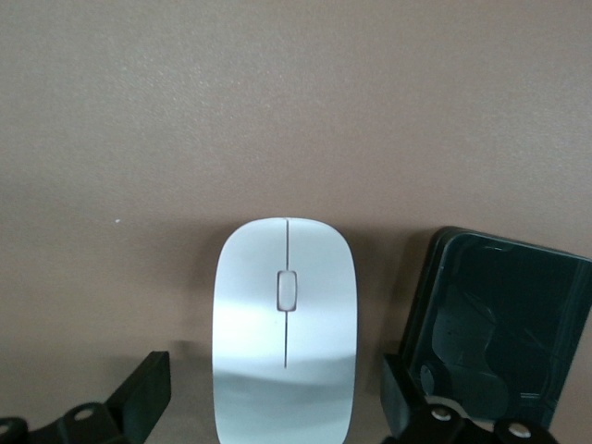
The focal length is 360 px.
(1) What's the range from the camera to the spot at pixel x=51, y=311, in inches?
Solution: 6.0 in
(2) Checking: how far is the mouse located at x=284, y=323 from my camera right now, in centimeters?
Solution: 14.4 cm
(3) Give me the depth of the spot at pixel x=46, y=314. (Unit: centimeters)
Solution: 15.3 cm
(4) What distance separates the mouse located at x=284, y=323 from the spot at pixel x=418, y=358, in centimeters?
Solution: 6.1 cm
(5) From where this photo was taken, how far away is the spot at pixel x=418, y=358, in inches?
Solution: 6.0 in
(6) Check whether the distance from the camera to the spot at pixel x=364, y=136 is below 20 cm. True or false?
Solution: true
